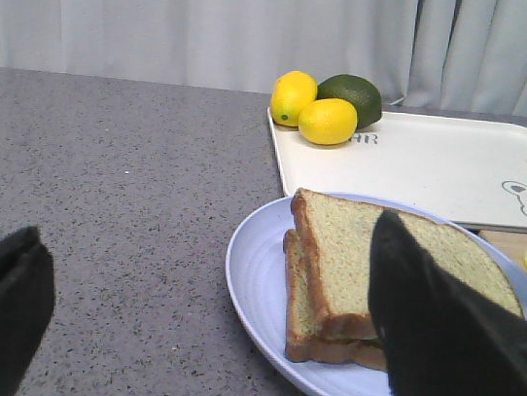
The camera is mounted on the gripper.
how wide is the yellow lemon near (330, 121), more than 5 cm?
Yes.
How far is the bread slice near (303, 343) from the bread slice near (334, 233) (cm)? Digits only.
8.0
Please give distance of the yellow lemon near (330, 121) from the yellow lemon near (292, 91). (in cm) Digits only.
6.8
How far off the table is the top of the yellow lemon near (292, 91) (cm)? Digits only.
6.4
